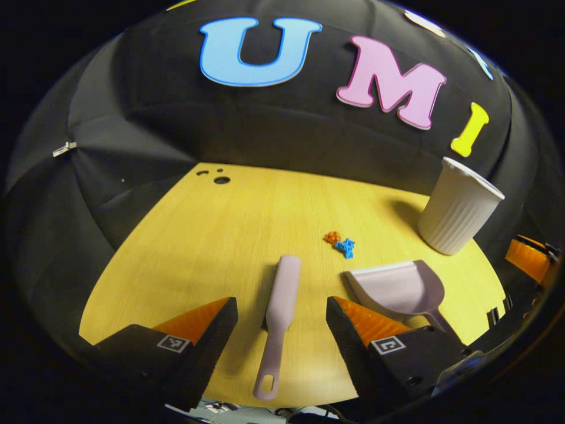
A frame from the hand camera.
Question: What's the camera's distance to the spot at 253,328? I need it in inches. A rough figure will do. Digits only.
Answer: 9

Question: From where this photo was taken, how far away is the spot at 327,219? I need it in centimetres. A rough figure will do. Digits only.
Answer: 45

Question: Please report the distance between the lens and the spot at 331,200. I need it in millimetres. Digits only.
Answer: 528

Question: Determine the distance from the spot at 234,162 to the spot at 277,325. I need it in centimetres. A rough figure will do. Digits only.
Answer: 60

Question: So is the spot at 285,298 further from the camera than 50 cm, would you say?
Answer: no

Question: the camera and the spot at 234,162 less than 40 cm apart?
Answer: no

